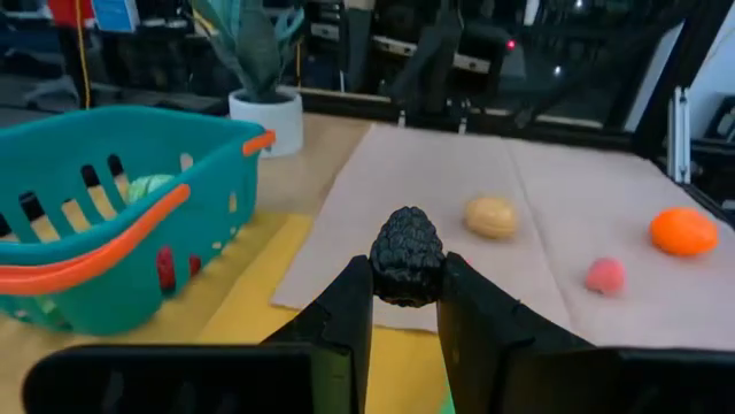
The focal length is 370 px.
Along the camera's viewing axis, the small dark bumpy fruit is 10.0 centimeters out.
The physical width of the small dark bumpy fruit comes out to 2.0 centimeters.
